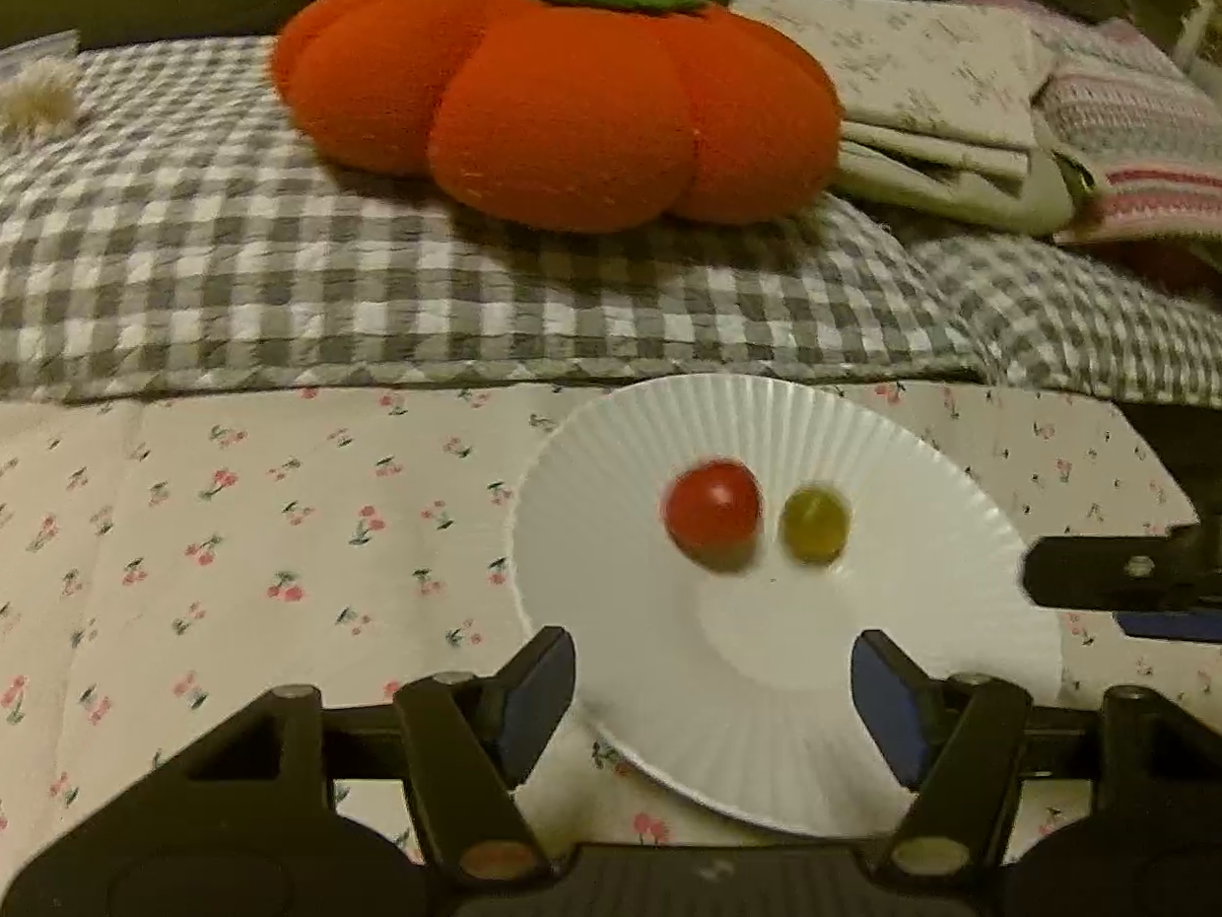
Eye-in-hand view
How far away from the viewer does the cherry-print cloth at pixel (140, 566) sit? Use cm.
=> 21.8 cm
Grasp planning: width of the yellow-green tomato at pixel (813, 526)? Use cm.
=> 2.9 cm
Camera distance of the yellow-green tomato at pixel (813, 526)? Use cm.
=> 29.6 cm
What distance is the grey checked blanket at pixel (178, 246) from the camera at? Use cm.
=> 27.4 cm
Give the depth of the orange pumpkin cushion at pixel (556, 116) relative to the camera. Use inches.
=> 11.8 in
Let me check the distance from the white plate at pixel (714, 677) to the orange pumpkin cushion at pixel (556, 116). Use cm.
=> 24.8 cm
